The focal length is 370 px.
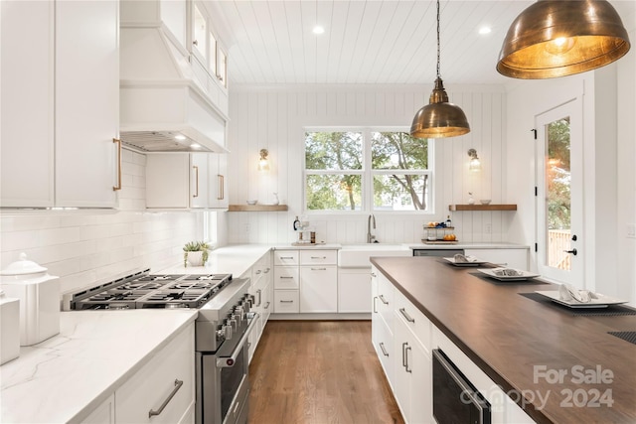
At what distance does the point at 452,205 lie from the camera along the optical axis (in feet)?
15.9

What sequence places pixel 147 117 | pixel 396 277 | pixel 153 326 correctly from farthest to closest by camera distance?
pixel 396 277, pixel 147 117, pixel 153 326

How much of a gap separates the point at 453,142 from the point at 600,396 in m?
4.47

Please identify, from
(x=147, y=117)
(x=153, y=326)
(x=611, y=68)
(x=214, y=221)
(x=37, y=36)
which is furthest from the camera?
(x=214, y=221)

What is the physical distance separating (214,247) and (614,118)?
4.08 m

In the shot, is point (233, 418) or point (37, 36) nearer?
point (37, 36)

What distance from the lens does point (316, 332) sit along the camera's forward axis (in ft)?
13.1

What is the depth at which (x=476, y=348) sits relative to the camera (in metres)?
1.07

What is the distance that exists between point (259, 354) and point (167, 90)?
250cm

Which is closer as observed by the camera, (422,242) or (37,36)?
(37,36)

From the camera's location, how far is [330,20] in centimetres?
313

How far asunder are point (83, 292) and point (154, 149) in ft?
3.44

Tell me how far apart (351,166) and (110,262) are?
3.43 metres

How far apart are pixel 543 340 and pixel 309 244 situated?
11.4 ft

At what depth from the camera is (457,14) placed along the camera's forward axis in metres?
3.04

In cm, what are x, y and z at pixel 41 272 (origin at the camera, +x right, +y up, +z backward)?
(-95, -21, -126)

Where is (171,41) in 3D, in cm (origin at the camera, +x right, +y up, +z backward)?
(-78, 91, -195)

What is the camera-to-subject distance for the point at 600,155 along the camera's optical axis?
3.17 meters

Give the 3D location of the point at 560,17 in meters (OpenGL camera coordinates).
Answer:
(0.77, 0.62, -1.16)

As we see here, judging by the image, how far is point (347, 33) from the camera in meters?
3.36

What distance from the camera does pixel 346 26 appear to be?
10.6ft

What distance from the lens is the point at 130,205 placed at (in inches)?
93.6

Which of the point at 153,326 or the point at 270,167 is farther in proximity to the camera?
the point at 270,167
